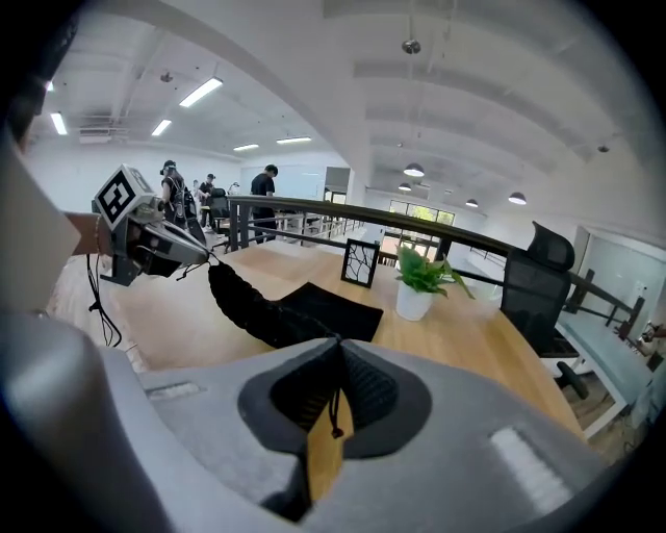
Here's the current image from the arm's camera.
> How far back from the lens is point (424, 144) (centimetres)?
Maybe 358.7 cm.
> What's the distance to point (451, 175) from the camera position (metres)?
Its depth is about 4.631 m.
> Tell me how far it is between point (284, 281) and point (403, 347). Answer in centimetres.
~38.2 cm
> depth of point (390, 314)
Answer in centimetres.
Close to 39.5 cm.
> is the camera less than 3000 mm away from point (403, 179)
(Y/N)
N
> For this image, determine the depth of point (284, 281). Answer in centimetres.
Depth: 48.7 cm.
